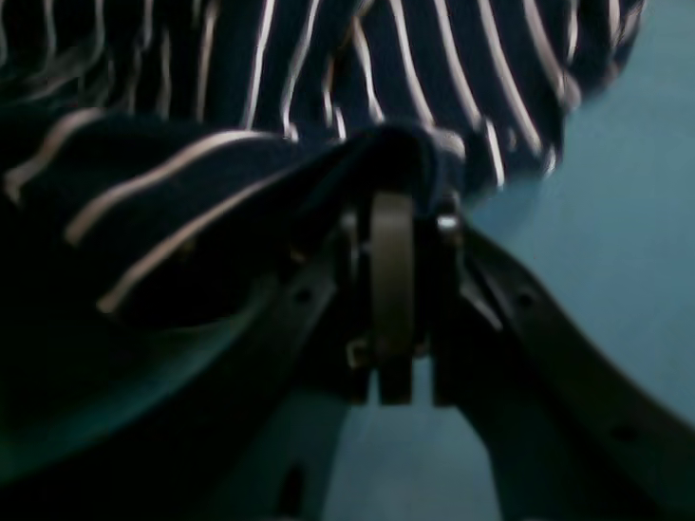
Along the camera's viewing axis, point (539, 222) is 28 cm out.
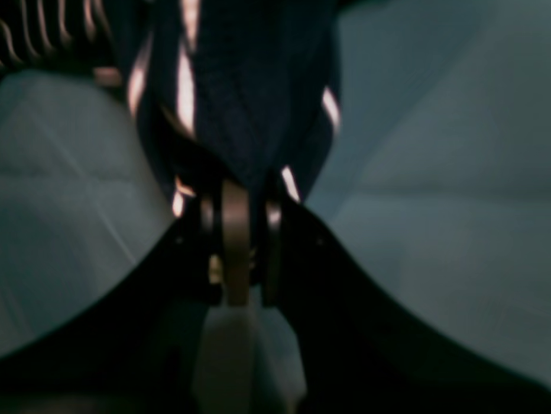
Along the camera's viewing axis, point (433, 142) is 14 cm out.
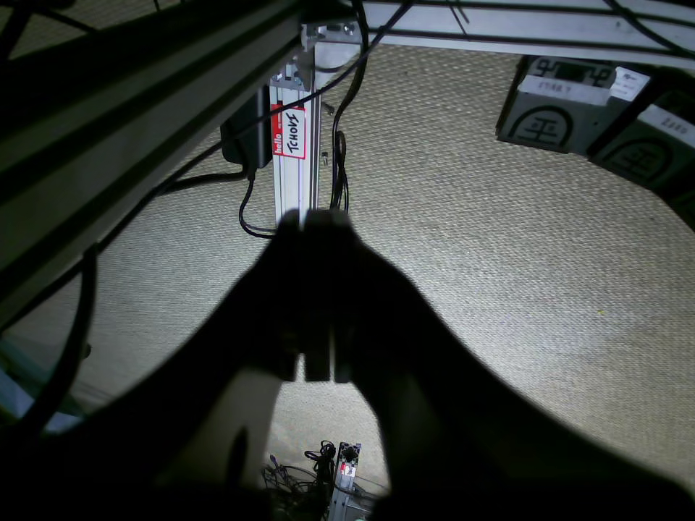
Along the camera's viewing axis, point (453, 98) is 56 cm out.
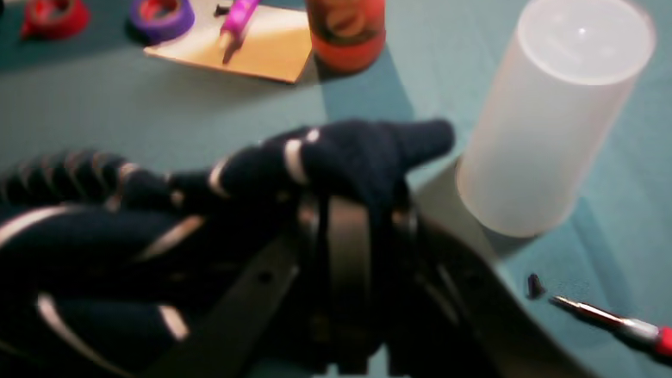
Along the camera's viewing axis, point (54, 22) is 44 cm out.
